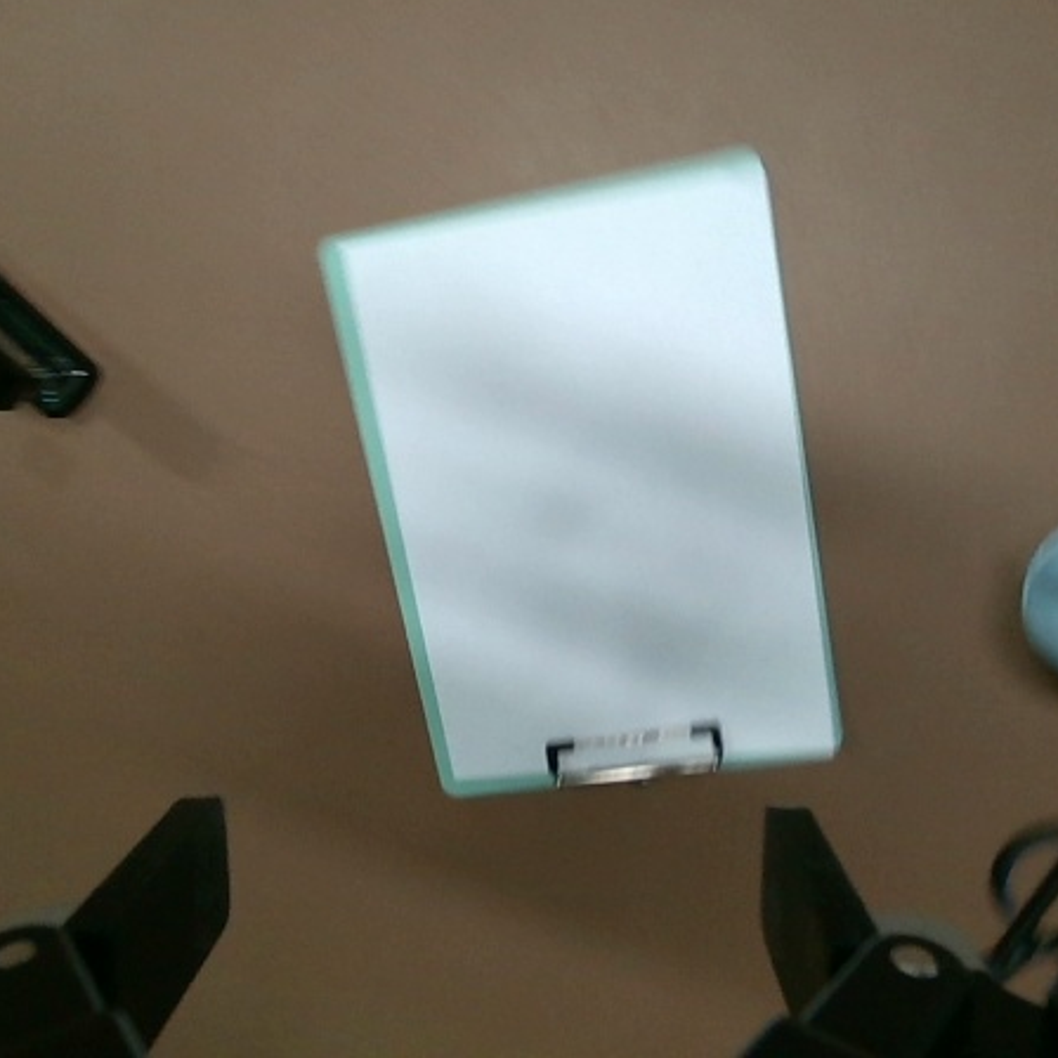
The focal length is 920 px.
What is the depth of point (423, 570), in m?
0.492
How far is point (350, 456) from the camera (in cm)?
48.4
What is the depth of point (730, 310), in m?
0.444
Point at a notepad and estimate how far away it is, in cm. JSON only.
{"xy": [570, 367], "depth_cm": 46.0}
